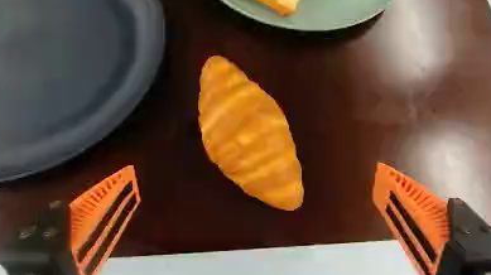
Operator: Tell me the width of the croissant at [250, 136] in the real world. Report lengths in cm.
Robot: Approx. 6.6 cm
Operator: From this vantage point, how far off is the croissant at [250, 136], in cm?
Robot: Approx. 22.0 cm
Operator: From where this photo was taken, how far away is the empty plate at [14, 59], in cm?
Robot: Approx. 26.7 cm
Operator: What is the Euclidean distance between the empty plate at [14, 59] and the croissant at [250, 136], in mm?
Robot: Approx. 228 mm
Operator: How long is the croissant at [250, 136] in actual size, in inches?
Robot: Approx. 4.7 in
